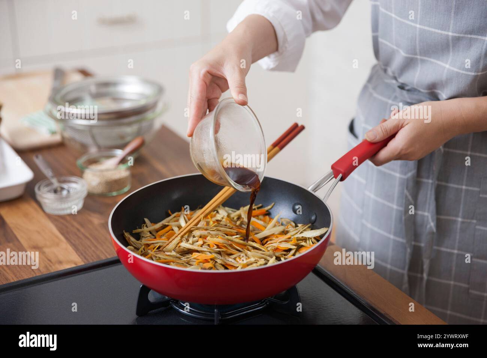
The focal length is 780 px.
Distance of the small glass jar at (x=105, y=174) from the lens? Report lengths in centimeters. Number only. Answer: 116.2
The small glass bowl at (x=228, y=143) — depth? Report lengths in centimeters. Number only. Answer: 90.1
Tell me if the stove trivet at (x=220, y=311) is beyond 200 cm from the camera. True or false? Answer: False
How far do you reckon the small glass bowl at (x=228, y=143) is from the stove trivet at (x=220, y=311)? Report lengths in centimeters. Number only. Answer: 19.0
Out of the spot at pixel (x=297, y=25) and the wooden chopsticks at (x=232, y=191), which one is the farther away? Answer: spot at pixel (x=297, y=25)
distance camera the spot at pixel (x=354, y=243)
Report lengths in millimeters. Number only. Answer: 1266
